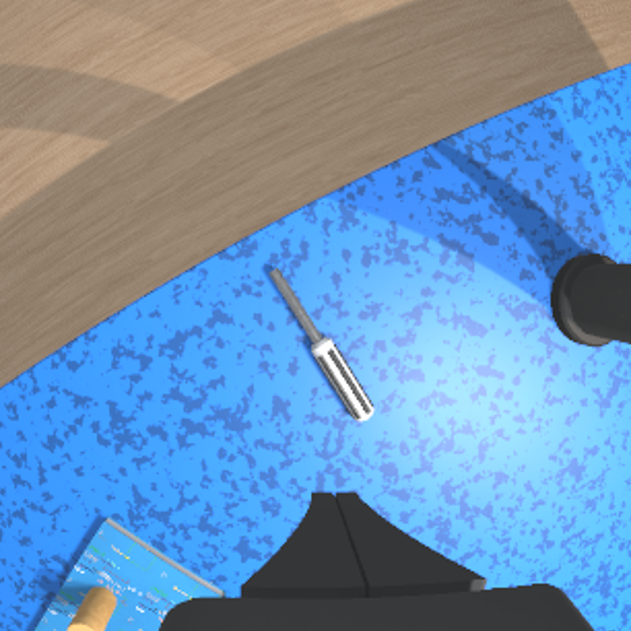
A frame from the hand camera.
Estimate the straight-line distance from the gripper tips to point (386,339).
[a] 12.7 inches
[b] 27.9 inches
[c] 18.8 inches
a
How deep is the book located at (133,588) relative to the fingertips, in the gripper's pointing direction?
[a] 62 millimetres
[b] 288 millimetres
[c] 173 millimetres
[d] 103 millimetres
b
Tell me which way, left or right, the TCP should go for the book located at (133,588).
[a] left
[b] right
a
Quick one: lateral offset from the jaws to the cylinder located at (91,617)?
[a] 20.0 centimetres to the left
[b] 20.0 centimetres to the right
a
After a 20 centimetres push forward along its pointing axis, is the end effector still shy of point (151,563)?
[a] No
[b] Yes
b
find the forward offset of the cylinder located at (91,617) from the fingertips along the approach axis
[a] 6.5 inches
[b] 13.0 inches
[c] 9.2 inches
c
